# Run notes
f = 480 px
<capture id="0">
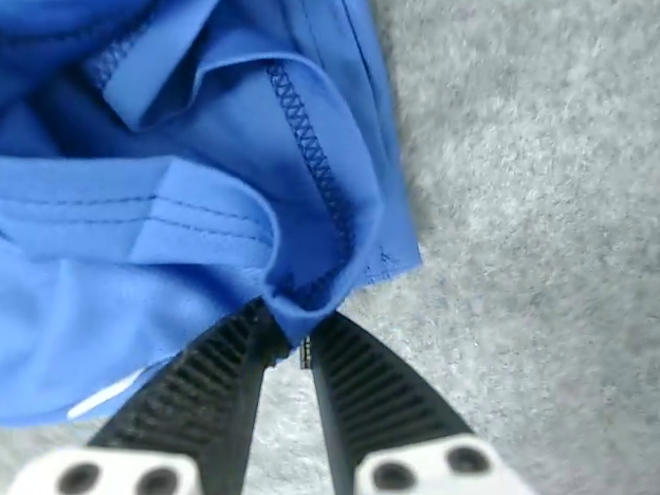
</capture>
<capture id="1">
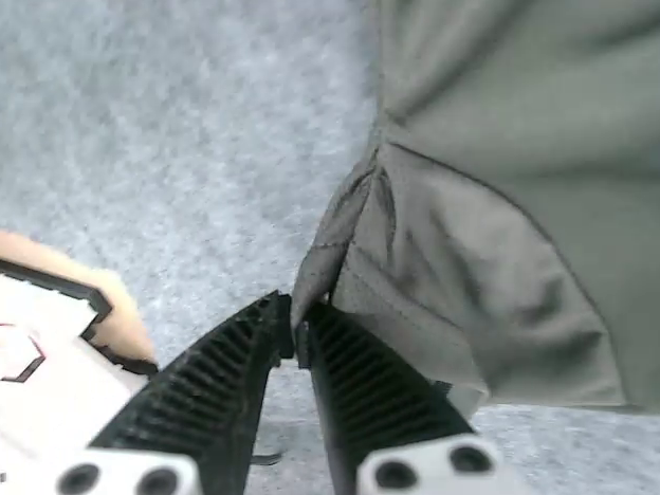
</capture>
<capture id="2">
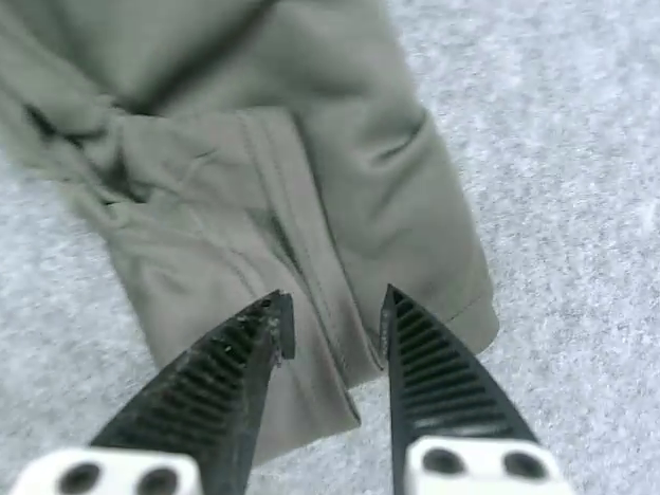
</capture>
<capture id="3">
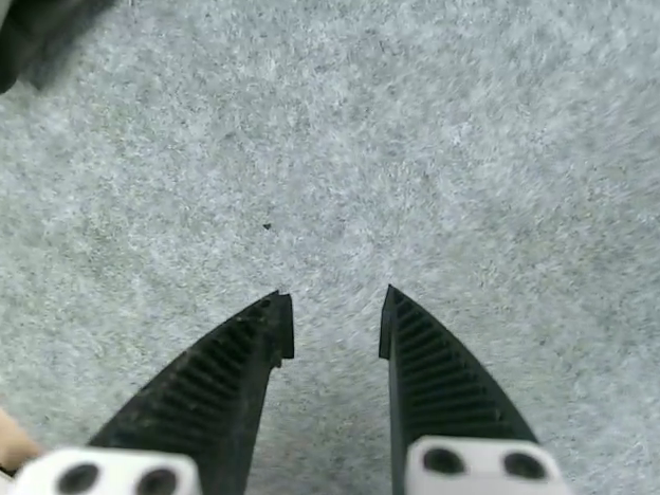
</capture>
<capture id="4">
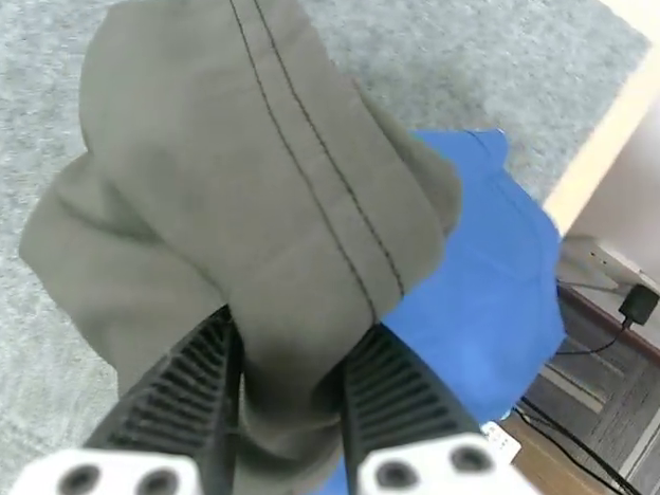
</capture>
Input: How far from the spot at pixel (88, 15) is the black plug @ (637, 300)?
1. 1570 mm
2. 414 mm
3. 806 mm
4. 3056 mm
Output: 3
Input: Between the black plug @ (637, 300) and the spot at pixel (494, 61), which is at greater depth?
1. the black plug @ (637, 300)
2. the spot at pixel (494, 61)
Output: 1
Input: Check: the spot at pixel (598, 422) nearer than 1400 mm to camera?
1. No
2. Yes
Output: 2
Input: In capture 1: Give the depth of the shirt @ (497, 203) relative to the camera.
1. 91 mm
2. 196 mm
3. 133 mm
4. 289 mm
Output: 3
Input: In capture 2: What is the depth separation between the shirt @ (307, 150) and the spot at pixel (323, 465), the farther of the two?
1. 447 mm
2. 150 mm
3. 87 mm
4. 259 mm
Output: 3
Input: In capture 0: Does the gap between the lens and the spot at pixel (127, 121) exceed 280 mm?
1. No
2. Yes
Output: 1
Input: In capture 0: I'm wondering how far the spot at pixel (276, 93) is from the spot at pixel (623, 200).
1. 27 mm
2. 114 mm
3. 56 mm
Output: 2
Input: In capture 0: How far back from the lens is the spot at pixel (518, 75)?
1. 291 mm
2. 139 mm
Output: 2
